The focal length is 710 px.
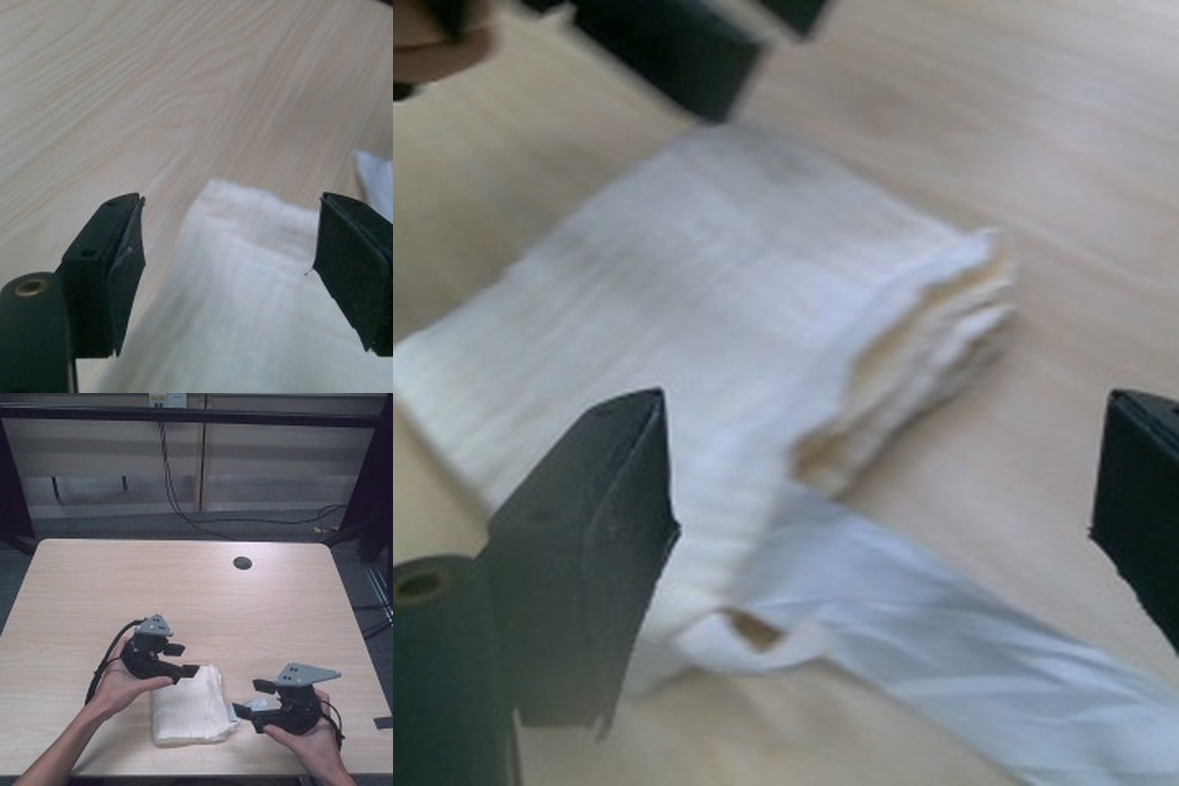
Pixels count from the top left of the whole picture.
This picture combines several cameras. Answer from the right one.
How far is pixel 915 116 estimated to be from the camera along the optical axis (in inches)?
10.61

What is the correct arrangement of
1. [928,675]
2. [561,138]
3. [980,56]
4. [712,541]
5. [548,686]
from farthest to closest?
1. [561,138]
2. [980,56]
3. [712,541]
4. [928,675]
5. [548,686]

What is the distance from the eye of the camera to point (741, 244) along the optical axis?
0.246 meters

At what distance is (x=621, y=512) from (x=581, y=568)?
13 mm

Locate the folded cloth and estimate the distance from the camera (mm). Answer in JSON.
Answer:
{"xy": [734, 308], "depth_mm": 227}

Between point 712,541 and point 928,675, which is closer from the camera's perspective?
point 928,675

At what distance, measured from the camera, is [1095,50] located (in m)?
0.273

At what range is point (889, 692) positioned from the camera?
0.146m

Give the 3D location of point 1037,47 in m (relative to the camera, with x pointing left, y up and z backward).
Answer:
(-0.102, 0.140, -0.283)

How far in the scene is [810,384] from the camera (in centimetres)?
19.8

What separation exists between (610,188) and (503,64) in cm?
15.5

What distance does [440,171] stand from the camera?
0.322 m

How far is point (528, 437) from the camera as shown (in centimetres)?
21.2

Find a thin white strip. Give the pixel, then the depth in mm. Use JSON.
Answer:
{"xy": [931, 639], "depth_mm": 150}

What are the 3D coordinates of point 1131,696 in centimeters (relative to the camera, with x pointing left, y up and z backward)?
(-6.8, -5.9, -13.5)

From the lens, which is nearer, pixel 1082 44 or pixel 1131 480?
pixel 1131 480

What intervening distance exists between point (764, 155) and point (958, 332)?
122 millimetres

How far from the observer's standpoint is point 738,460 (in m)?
0.190

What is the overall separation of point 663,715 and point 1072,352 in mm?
135
